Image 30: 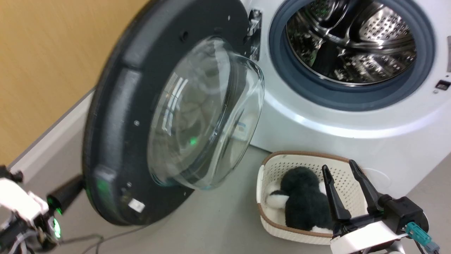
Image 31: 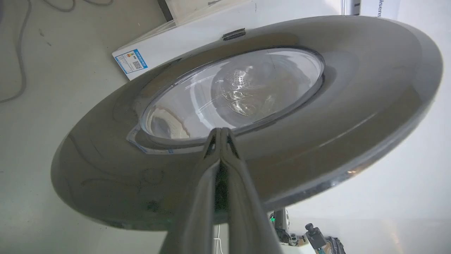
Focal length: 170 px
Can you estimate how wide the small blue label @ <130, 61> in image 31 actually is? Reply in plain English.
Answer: The width of the small blue label @ <130, 61> in image 31 is 7cm.
